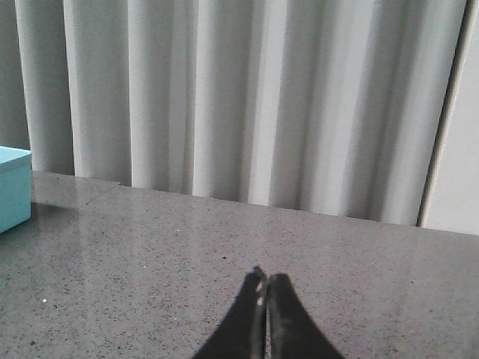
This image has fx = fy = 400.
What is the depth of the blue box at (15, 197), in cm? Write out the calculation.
Physical size ≈ 11.0 cm
Endpoints: (15, 148), (15, 225)
Size in the image = 225 − 148 = 77 px
Depth = focal length × physical size / size in the image = 400 × 11.0 / 77 = 57.1 cm
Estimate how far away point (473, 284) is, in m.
0.546
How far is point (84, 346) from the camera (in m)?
0.382
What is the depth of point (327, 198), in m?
0.754
